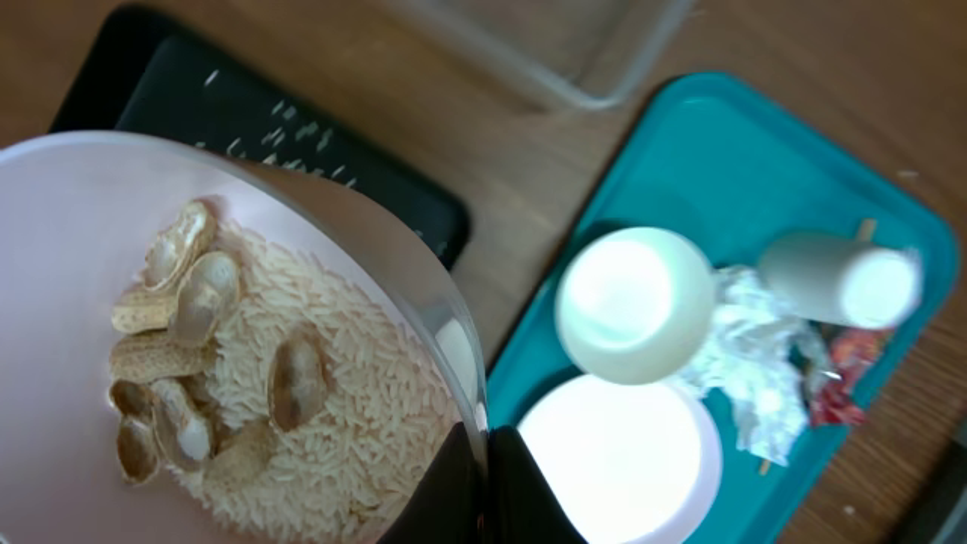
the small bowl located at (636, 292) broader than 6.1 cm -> yep
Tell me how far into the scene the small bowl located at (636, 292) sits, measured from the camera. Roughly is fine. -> approximately 39 cm
